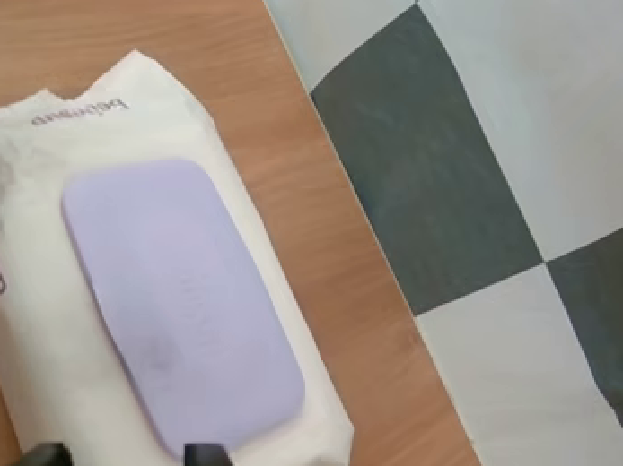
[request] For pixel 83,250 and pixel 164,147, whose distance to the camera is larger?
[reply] Pixel 164,147.
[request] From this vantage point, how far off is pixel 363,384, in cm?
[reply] About 38.3 centimeters.
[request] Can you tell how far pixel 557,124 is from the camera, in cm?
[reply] About 35.1 centimeters.
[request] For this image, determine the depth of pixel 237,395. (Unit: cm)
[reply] About 24.4 centimeters.
